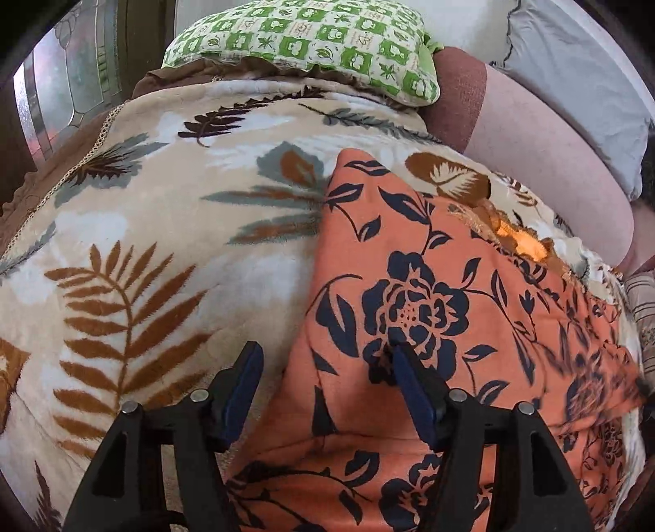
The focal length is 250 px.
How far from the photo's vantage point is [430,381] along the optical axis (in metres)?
0.083

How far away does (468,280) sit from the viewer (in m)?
0.146

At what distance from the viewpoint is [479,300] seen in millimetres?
140

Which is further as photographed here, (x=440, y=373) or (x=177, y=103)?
(x=177, y=103)

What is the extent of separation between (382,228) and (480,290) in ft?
0.258

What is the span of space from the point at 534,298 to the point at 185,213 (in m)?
0.285

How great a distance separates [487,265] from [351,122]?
0.815 feet

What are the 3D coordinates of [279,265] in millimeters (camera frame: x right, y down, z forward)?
(-29, -10, 153)

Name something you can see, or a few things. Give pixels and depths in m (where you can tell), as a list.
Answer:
- striped cushion [642,311]
- long pink bolster [544,164]
- grey pillow [581,81]
- soft leaf blanket [134,254]: 0.134 m

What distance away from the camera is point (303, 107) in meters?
0.267

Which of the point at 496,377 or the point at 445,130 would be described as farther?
the point at 445,130

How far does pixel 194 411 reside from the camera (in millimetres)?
65

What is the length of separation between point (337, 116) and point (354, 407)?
326mm

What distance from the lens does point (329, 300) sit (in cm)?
11.8

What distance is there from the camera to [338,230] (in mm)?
133

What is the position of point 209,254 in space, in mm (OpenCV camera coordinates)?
(-74, -17, 145)

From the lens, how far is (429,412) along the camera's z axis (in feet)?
0.231

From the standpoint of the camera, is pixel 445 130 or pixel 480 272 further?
pixel 445 130
